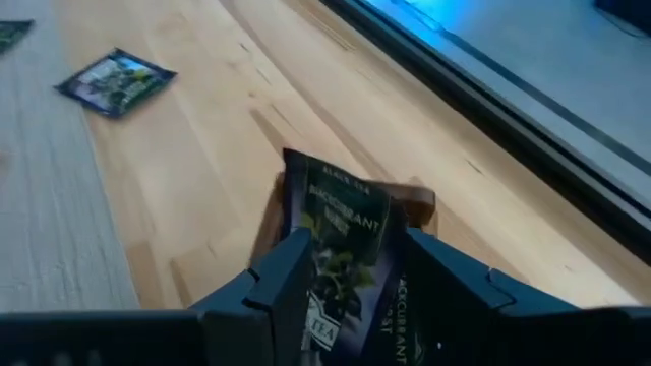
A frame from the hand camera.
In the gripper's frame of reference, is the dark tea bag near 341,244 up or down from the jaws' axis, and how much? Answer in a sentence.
The up/down move of the end effector in its own frame that lines it up with the dark tea bag near 341,244 is 1.0 centimeters down.
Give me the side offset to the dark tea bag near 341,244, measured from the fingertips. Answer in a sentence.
I need to move sideways to line up with the dark tea bag near 341,244, and the move is 0.7 centimeters to the left.
